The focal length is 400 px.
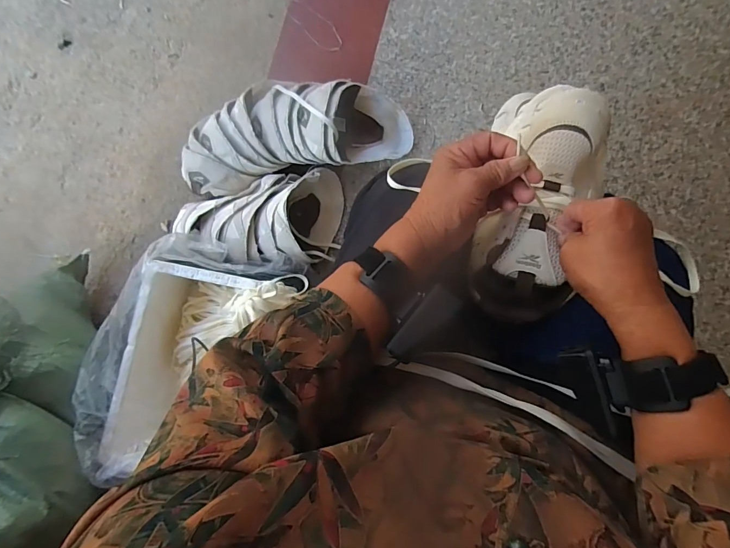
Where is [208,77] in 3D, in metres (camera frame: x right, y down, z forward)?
(-0.368, -0.463, 0.930)

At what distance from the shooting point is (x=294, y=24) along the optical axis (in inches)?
34.59

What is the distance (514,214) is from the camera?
0.383 metres

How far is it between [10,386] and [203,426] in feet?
1.939

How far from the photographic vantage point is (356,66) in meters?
0.865

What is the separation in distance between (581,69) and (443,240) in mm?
776

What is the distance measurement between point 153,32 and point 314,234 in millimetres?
678

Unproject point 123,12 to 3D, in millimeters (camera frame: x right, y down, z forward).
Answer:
(-616, -668, 1011)

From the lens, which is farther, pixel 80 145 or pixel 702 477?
pixel 80 145

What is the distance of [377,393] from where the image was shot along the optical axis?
34.9 centimetres

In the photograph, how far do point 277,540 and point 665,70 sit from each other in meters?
1.121

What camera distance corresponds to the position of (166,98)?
0.942 metres

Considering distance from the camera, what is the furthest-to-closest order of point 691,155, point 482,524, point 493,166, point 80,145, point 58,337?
point 80,145, point 691,155, point 58,337, point 493,166, point 482,524

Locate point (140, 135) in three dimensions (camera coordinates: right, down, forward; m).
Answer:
(-0.530, -0.329, 0.948)

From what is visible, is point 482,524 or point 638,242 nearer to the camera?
point 482,524

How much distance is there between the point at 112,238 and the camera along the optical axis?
91.5 cm

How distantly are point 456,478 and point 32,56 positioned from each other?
1388 millimetres

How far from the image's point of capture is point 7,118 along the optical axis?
1.024 metres

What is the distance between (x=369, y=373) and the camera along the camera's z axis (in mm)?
335

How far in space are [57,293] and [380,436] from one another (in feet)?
2.634

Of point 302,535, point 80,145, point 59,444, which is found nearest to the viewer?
point 302,535

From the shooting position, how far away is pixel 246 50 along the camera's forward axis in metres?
0.911

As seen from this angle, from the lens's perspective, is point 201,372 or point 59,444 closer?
point 201,372
